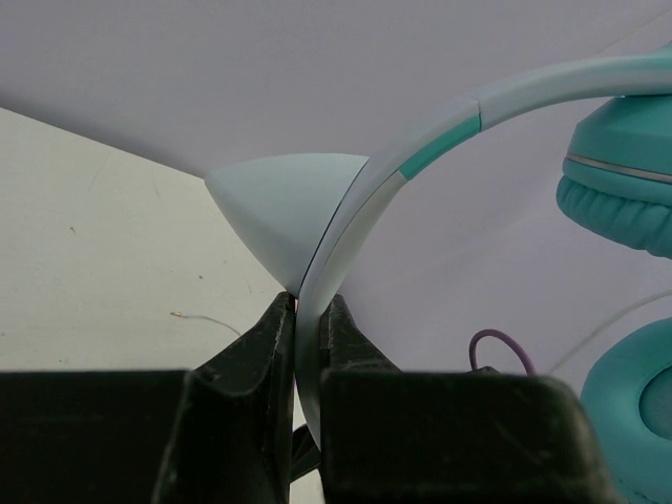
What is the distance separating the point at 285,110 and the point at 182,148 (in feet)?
0.639

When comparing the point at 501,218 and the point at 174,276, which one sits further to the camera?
the point at 501,218

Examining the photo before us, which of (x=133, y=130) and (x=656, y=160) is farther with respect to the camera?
(x=133, y=130)

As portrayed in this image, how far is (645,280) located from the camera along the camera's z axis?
0.718m

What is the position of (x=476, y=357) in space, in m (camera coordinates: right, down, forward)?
(0.314, 0.215, 0.870)

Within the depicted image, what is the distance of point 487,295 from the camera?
87.7 cm

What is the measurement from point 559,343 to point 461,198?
36.2 cm

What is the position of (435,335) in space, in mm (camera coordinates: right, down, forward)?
(241, 179, 928)

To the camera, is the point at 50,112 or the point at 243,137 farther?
the point at 243,137

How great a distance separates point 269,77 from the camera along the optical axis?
641mm

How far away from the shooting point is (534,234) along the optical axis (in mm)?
838

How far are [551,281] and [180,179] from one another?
743 millimetres

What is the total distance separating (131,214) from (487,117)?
63.6cm

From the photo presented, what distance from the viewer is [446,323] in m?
0.918

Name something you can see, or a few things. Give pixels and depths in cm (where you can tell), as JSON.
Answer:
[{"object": "band", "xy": [420, 147]}, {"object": "pale cone-shaped ear", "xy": [278, 205], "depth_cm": 12.0}]

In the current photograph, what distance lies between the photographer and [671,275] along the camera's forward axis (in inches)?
27.44

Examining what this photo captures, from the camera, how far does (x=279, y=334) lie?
10.3cm

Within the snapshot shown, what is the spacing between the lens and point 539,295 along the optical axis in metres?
0.819
